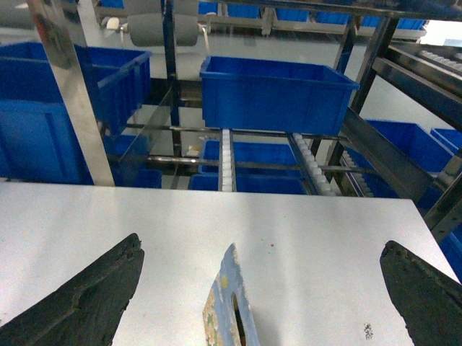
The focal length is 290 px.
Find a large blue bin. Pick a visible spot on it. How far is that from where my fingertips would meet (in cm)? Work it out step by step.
Where the fingertips would meet: pixel (262, 244), depth ≈ 10.1 cm
Large blue bin: pixel (305, 108), depth ≈ 87.6 cm
Ahead = object depth - fingertip depth = 87.6 - 10.1 = 77.5 cm
Right of the fingertips ≈ 19.8 cm
Down from the fingertips ≈ -23.8 cm
Straight-line distance = √(ahead² + right² + down²) = √(77.5² + 19.8² + (-23.8)²) = 83.5 cm
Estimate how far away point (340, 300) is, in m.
0.389
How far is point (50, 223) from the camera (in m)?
0.443
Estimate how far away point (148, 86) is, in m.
1.059
